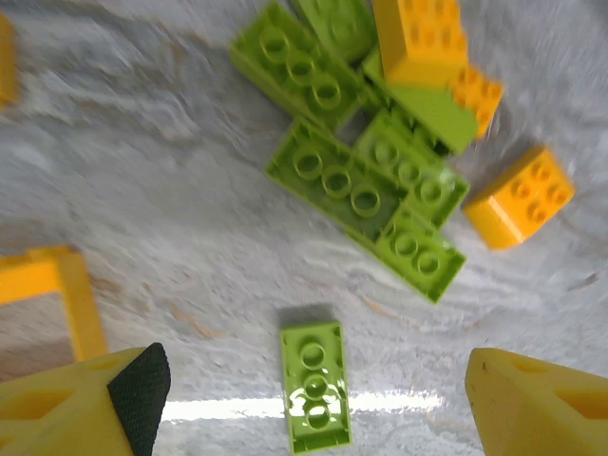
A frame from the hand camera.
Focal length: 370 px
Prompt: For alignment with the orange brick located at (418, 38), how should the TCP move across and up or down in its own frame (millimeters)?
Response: Right: 43 millimeters, then up: 77 millimeters

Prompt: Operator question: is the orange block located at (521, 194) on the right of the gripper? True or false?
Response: True

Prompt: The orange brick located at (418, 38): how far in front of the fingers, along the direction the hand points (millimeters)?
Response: 104 millimeters

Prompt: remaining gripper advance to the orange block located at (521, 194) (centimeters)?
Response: 12.1 centimeters

